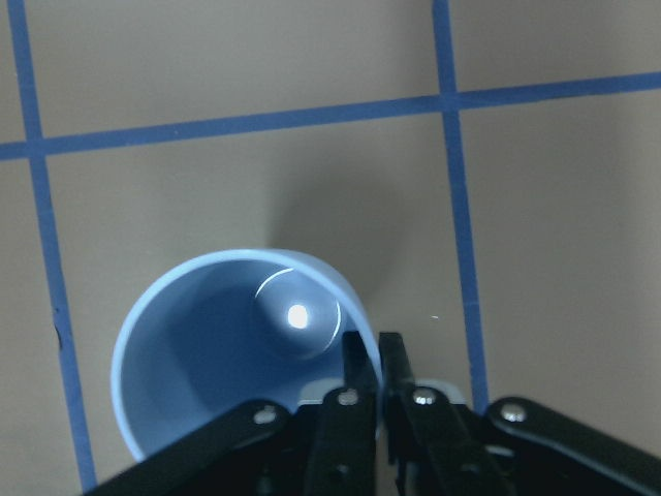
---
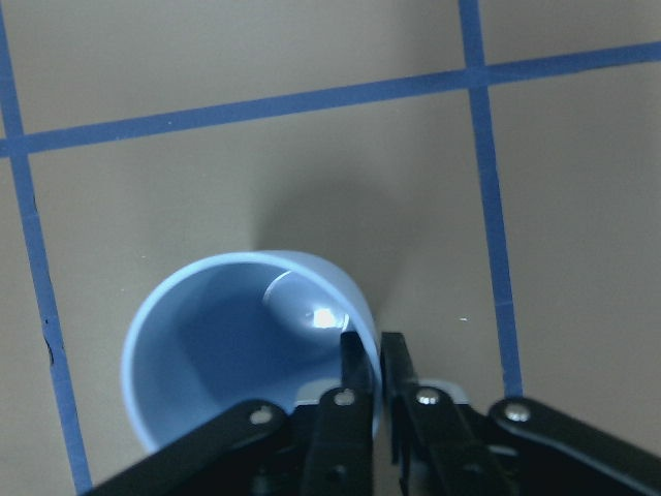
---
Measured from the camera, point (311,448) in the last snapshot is 3.5 in away.
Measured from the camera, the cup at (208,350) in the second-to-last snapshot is 8.1 in away.
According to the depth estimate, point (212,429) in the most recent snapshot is 4.0 in from the camera.
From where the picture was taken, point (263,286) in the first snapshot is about 10.1 in away.
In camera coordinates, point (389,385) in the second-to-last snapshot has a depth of 5.1 in.
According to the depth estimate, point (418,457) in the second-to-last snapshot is 3.9 in from the camera.
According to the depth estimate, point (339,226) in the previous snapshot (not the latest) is 11.0 in from the camera.
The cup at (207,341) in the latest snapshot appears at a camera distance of 8.0 in.
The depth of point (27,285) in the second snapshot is 9.9 in.
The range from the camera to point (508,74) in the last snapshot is 9.4 in.
